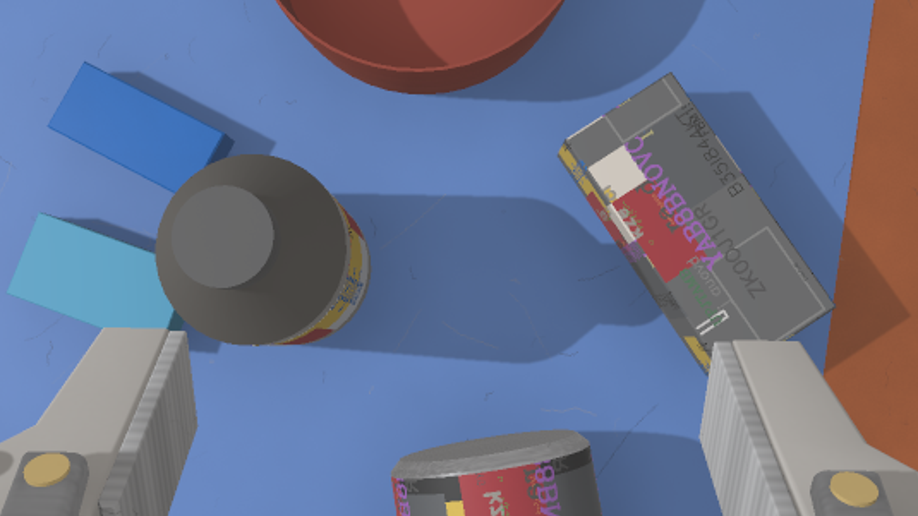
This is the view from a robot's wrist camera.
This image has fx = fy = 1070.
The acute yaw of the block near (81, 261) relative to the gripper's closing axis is 19°.
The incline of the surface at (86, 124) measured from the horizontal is 0°.
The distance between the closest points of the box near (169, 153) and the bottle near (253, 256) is 0.7 in.
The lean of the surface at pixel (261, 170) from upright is 35°.
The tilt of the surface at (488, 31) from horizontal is 0°.
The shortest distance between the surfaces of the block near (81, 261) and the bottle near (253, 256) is 0.3 in.
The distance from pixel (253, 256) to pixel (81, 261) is 5.8 in.
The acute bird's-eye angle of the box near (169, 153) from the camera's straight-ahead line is 59°.
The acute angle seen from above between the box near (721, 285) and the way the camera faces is 29°.
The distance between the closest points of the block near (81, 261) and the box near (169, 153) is 1.0 in.
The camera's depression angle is 86°.
